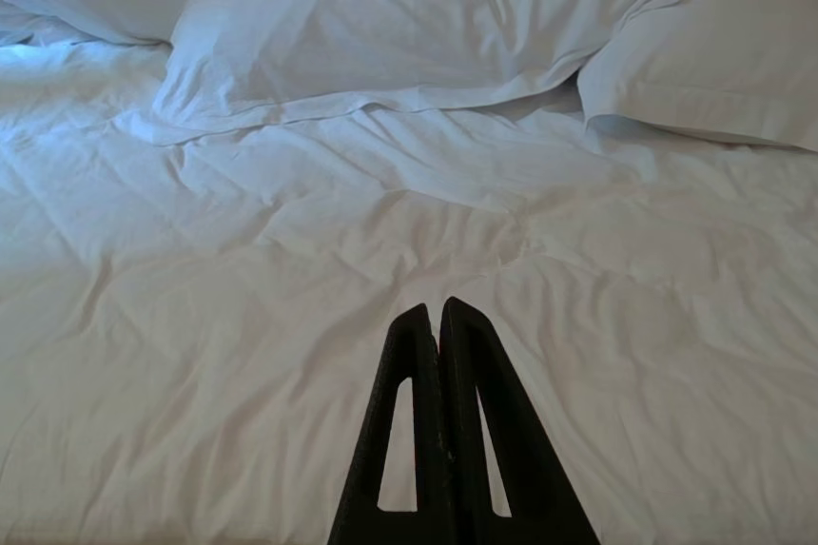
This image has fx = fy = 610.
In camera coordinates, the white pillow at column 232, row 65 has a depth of 873 mm.
